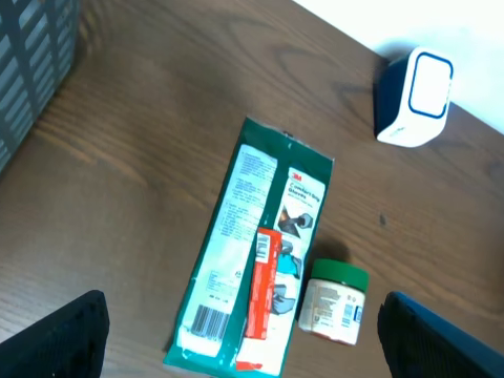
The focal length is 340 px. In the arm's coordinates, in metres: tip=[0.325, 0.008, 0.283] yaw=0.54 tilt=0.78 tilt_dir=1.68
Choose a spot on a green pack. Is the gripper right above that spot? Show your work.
Green pack: pixel (278, 173)
Where the gripper would land: (132, 280)
Error right in the image ≈ 0.167 m
Error up in the image ≈ 0.132 m
Image right, in the arm's axes = (cos(yaw), sin(yaw)) = (cos(0.54), sin(0.54)) = (0.858, 0.514)
Image up, in the arm's axes = (-sin(yaw), cos(yaw)) = (-0.514, 0.858)
Move = error right × image right + error up × image up = 0.167 × (0.858, 0.514) + 0.132 × (-0.514, 0.858) = (0.075, 0.199) m
New position = tip + move = (0.325, 0.008) + (0.075, 0.199) = (0.400, 0.207) m
Distance to move = √(0.075² + 0.199²) = 0.213 m
Lined up (within 0.02 m)? 0.213 ≥ 0.02, so no
